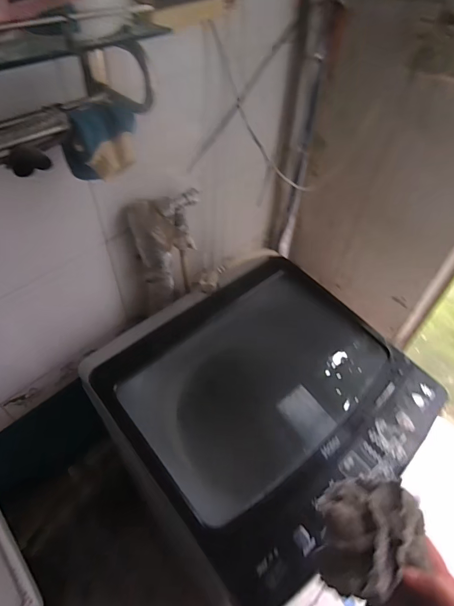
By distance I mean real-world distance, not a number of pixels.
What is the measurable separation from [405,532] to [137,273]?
660 millimetres

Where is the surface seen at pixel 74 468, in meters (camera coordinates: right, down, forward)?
(-0.460, 0.492, 1.056)

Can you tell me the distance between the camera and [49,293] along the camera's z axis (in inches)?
30.24

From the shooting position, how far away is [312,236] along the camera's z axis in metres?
1.255

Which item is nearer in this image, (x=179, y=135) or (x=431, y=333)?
(x=179, y=135)

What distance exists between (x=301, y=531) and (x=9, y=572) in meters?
0.476

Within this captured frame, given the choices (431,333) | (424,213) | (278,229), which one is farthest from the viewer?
(431,333)

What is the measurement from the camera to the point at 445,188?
87.6cm

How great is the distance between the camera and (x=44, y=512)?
1002 mm

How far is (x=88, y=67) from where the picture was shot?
517 millimetres

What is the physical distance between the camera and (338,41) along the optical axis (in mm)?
801

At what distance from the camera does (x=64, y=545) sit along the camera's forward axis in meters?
1.196

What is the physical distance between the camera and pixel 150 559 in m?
1.253

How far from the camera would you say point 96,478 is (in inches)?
50.38

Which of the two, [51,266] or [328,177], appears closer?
[51,266]

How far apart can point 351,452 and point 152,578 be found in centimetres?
101.7

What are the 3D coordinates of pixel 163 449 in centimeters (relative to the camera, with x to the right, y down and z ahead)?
(-12.3, 27.3, 67.4)

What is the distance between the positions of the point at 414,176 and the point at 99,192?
0.724m

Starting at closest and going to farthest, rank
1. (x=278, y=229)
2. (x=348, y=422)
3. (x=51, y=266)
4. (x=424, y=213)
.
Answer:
(x=348, y=422)
(x=51, y=266)
(x=424, y=213)
(x=278, y=229)

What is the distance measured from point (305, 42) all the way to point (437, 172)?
0.411 metres

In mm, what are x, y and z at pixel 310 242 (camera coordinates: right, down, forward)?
(279, -208, 1275)

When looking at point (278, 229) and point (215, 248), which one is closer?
point (215, 248)

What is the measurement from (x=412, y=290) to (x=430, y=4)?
2.268ft
